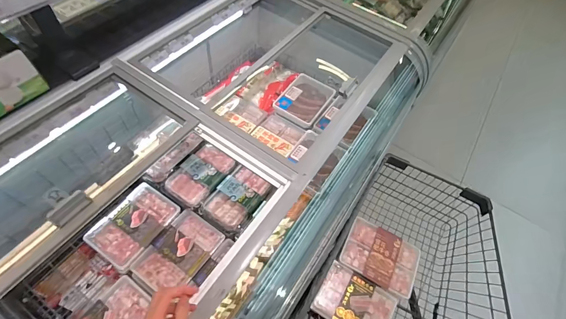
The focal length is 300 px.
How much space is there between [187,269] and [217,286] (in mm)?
337

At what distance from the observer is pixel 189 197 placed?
98.7cm

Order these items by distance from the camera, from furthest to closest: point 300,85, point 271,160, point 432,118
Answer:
1. point 432,118
2. point 300,85
3. point 271,160

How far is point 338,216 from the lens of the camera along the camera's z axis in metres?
0.868

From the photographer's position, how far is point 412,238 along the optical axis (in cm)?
111.4

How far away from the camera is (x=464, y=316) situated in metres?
0.840

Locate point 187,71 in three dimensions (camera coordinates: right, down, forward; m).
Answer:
(-0.352, -0.325, 1.106)

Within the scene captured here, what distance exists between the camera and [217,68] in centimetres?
128.4

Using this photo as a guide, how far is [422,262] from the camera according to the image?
107.8 cm

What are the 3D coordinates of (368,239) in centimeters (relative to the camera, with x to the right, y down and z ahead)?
(28.7, 26.8, 100.2)

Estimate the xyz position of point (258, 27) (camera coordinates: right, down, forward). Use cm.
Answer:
(-11.5, -60.9, 138.1)

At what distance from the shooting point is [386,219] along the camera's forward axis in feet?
3.728

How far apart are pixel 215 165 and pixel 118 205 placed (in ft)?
1.128

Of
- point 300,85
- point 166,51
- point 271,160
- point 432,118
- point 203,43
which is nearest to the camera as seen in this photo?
point 271,160

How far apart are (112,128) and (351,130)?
0.803 m

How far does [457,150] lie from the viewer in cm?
201.8

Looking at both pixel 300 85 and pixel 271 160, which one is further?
pixel 300 85

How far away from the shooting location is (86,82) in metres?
0.849

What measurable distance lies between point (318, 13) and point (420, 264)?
3.329 ft

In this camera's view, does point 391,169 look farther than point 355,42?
No

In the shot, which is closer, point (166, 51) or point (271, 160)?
point (271, 160)

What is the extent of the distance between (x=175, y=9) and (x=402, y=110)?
92.0cm

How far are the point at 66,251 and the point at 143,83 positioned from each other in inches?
25.17
